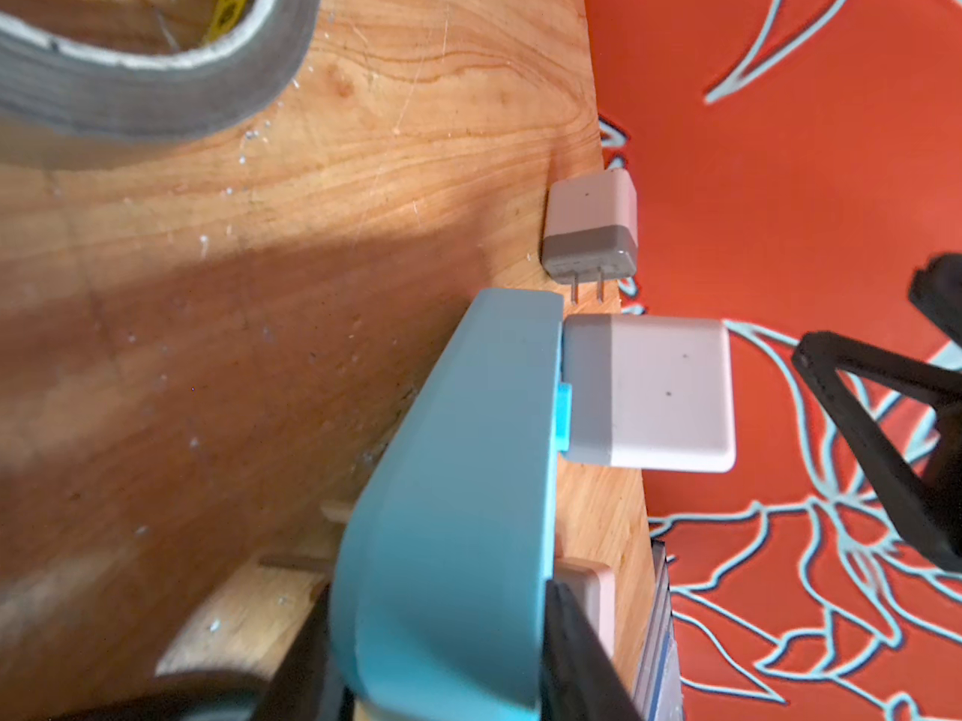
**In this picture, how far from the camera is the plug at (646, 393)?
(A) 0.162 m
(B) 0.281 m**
(A) 0.162 m

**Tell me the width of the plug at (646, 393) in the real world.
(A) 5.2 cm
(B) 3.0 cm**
(A) 5.2 cm

